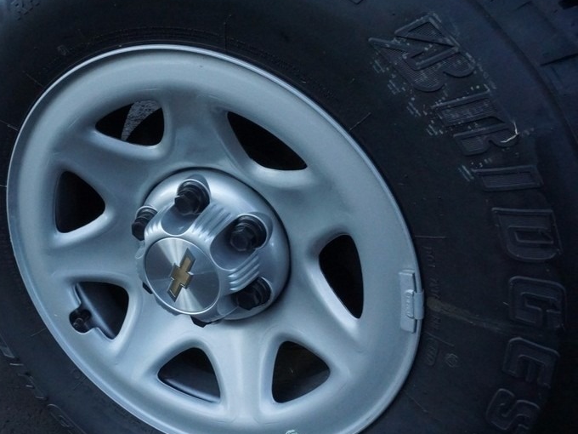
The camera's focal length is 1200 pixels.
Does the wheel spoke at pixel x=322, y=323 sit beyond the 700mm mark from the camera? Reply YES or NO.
YES
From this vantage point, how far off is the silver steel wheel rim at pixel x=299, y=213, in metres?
Its depth is about 1.160m.
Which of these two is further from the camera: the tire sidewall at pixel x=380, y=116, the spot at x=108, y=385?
The spot at x=108, y=385 is further.
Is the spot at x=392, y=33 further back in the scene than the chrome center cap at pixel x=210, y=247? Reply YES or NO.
NO
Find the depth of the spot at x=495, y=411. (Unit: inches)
Roughly 43.2in from the viewpoint.
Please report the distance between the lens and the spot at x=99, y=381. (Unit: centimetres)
About 136.9cm from the camera.
